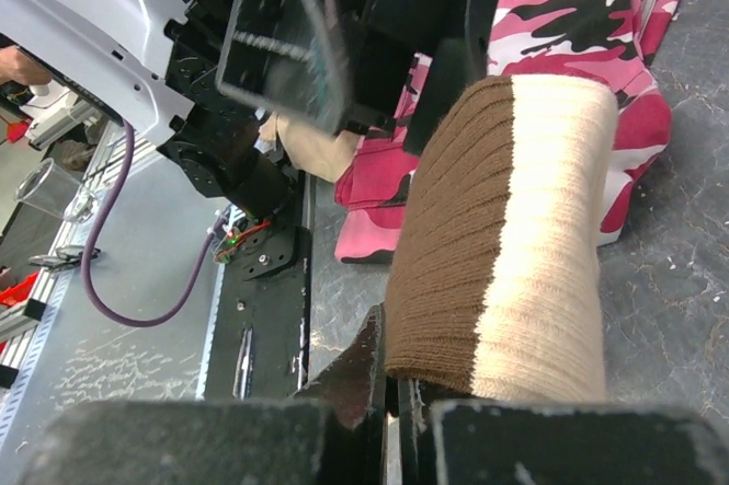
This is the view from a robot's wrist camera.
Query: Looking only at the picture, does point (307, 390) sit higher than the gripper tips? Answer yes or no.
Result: No.
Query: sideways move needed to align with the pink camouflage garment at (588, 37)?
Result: Right by 15.5 centimetres.
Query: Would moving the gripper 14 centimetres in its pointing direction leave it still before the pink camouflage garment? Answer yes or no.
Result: Yes.
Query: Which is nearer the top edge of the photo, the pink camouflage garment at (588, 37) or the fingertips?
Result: The pink camouflage garment at (588, 37).
